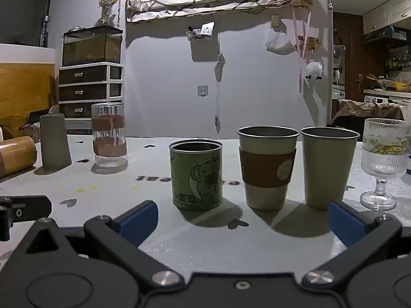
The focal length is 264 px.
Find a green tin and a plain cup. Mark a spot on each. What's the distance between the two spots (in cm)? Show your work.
Green tin: at (196, 174), depth ≈ 32.7 cm
Plain cup: at (328, 166), depth ≈ 32.3 cm
Difference across the image ≈ 16.8 cm
Depth difference = 32.7 - 32.3 = 0.4 cm
Total distance = √(difference across the image² + depth difference²) = √(16.8² + 0.4²) = 16.8 cm
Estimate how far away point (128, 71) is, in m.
1.339
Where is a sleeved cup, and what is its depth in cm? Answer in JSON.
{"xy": [268, 168], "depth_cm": 32.1}
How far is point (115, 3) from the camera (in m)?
1.216
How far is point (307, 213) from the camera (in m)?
0.331
